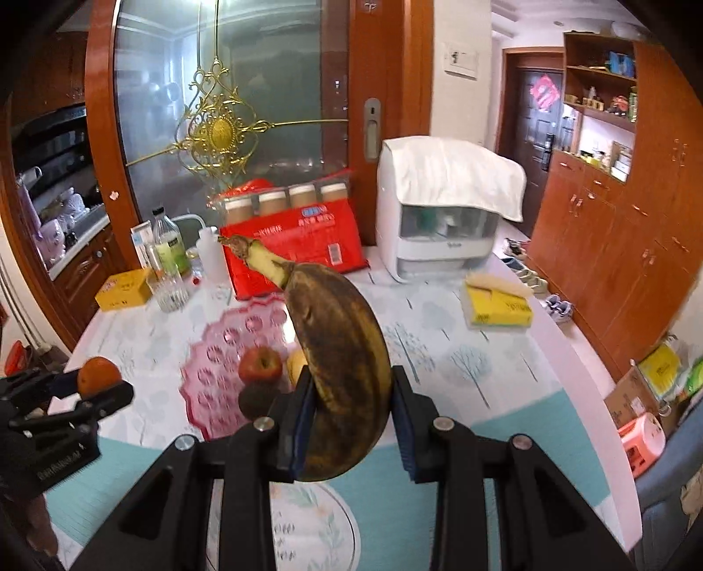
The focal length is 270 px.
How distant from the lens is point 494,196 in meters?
0.43

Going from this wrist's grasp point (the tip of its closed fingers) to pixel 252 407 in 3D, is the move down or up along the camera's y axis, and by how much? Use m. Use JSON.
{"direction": "down", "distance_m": 0.094}

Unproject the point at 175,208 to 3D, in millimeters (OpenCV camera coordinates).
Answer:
(-481, -253, 580)

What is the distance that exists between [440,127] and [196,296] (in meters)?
0.70

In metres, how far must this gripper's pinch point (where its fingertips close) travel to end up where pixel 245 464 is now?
0.08

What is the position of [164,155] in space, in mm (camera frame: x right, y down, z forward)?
(-482, -376, 484)

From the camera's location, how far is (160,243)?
0.51 m

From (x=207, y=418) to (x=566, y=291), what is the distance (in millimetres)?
2228

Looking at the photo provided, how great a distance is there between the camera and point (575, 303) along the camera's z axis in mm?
1469

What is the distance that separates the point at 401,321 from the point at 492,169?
1.154ft

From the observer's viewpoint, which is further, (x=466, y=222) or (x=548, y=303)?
(x=548, y=303)

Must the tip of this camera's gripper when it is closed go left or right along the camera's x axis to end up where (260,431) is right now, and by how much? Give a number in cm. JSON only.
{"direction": "left", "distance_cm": 2.9}

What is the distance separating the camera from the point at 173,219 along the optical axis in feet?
1.76

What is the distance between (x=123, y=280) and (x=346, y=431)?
75.4cm

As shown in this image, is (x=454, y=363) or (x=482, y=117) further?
(x=482, y=117)

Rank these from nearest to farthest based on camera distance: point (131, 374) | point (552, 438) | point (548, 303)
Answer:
point (552, 438) < point (131, 374) < point (548, 303)

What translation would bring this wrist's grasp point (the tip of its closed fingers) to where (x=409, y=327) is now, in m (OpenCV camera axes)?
(0.103, 0.010, 0.351)

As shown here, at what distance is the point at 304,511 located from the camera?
0.25 m

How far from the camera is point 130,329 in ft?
1.50

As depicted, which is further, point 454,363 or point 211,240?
point 211,240

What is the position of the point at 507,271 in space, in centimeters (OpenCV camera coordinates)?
(40.7, -8.0, 61.8)

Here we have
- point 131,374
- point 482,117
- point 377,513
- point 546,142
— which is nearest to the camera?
point 377,513

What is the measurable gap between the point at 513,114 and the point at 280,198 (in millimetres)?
3235

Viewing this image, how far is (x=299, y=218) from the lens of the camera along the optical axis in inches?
19.63

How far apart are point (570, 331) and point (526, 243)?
1.05 m

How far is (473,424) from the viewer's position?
33.2 cm

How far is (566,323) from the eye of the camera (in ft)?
4.93
